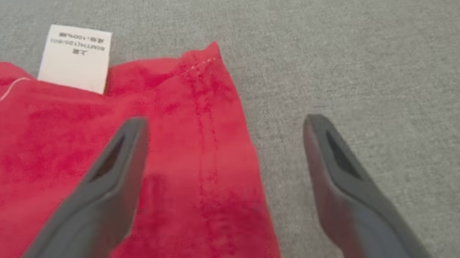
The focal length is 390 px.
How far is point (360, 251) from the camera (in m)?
0.070
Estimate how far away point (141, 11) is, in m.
0.223
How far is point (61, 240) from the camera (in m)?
0.070
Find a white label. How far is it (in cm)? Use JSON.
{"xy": [74, 60], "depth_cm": 17.0}
